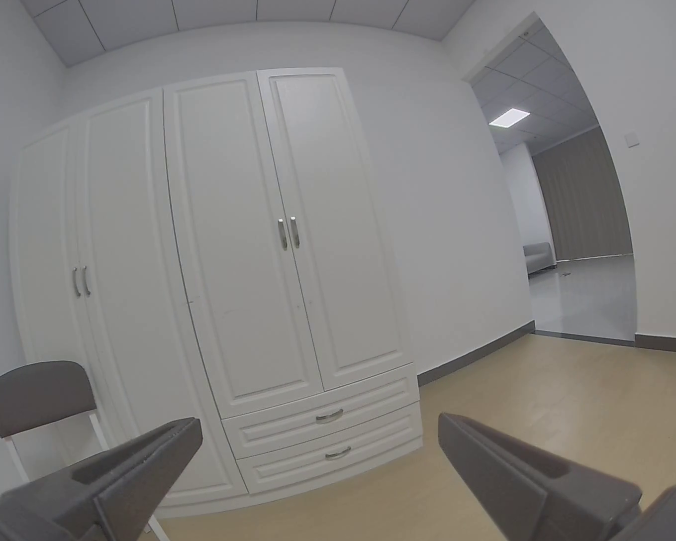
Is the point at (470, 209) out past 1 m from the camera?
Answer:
yes
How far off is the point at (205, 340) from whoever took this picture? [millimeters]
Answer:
Looks like 794 mm.
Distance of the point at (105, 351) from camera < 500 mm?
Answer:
no
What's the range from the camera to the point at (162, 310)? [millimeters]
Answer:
Around 758 mm.
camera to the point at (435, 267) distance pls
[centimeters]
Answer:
Around 172.3 cm.
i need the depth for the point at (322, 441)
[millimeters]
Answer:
That's 881 mm.
